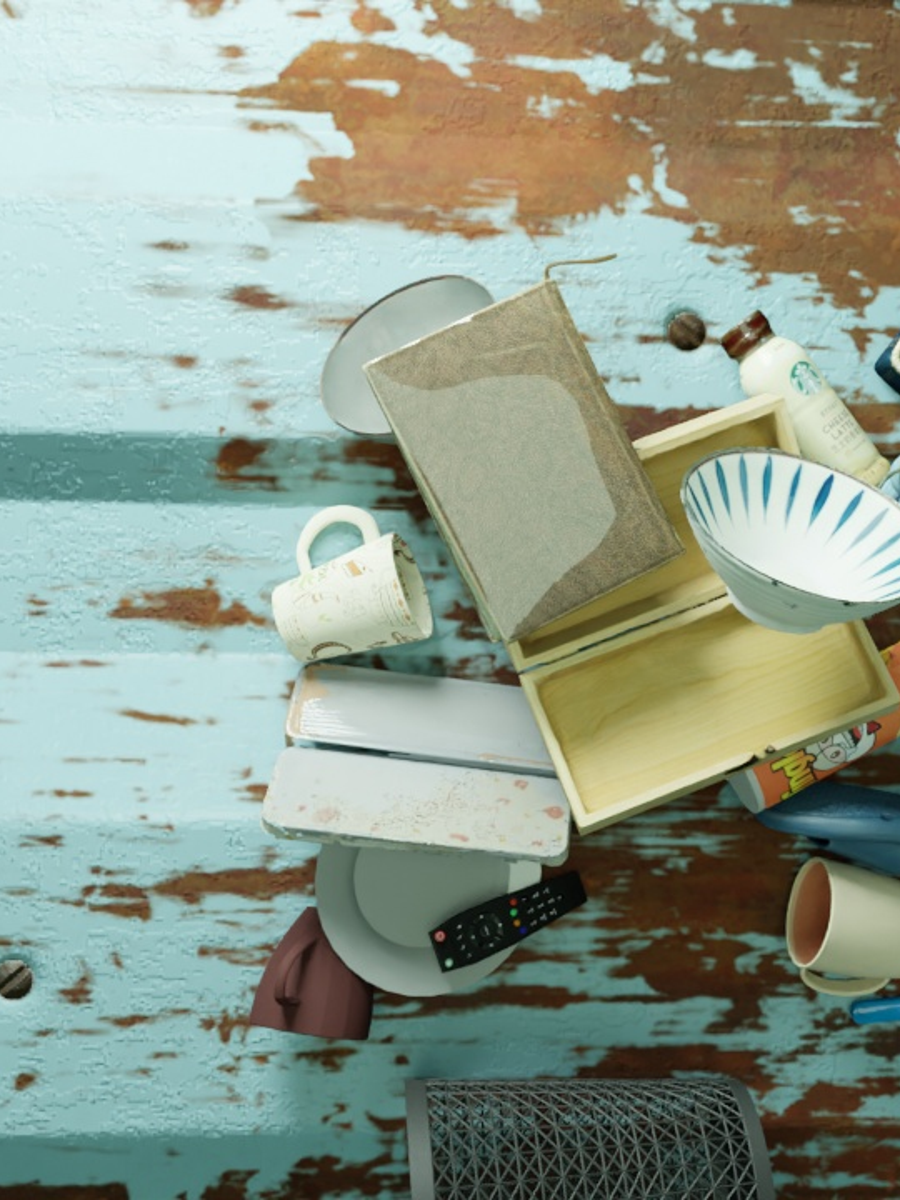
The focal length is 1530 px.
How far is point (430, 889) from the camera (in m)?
1.133
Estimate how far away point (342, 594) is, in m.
1.091
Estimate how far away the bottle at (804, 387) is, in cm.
115.7
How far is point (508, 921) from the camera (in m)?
1.147
